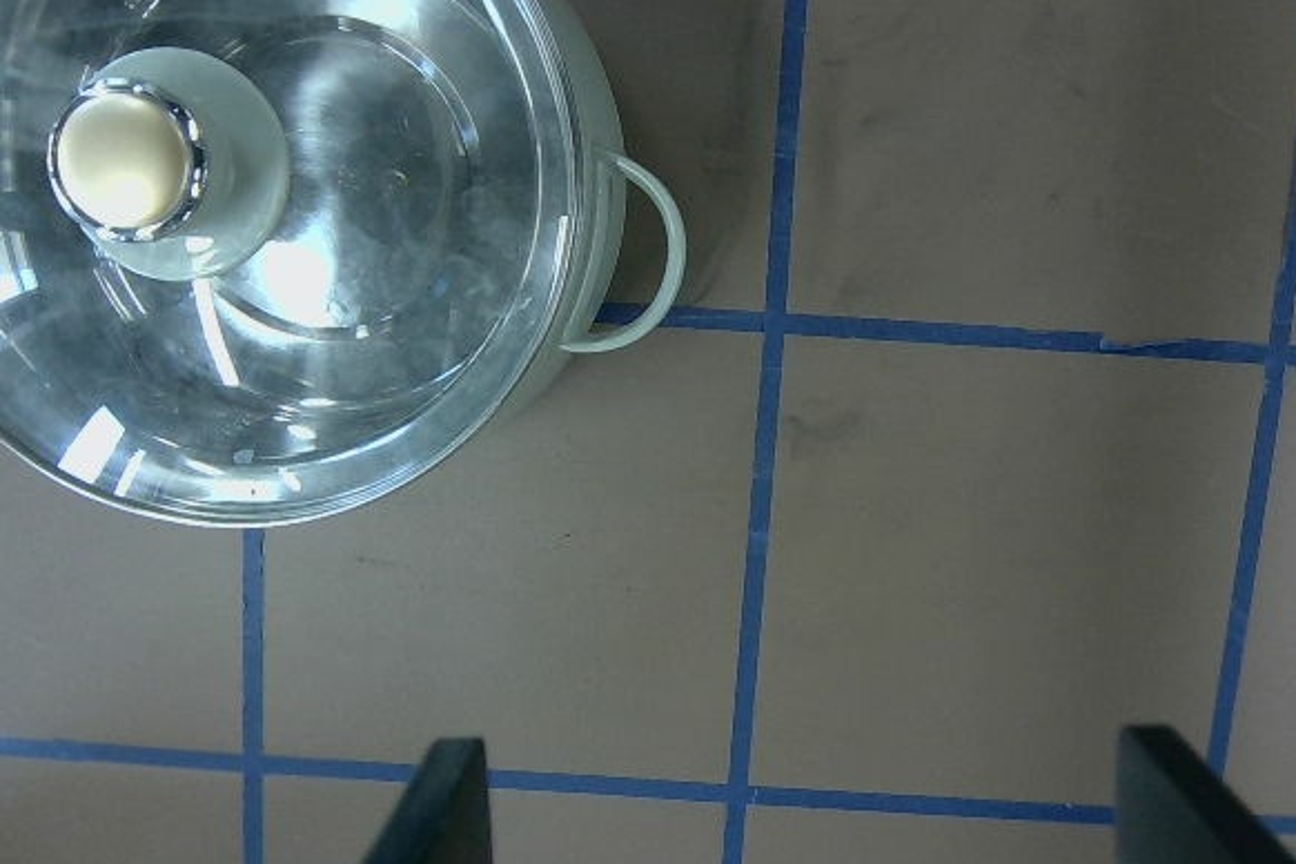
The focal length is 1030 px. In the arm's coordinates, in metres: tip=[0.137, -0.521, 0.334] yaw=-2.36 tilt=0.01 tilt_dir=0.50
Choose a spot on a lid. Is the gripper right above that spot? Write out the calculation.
Lid: at (290, 270)
Spot straight below the gripper: (754, 431)
Offset right in the image: about -0.173 m
Offset up in the image: about 0.079 m
Image right, in the arm's axes = (cos(yaw), sin(yaw)) = (cos(-2.36), sin(-2.36)) = (-0.710, -0.704)
Image up, in the arm's axes = (-sin(yaw), cos(yaw)) = (0.704, -0.710)
Move = offset right * image right + offset up * image up = -0.173 * (-0.710, -0.704) + 0.079 * (0.704, -0.710) = (0.178, 0.066) m
Target = tip + move = (0.137, -0.521) + (0.178, 0.066) = (0.315, -0.455) m
Distance to move = sqrt(0.178^2 + 0.066^2) = 0.190 m
Lined up (within 0.02 m)? 0.190 >= 0.02, so no
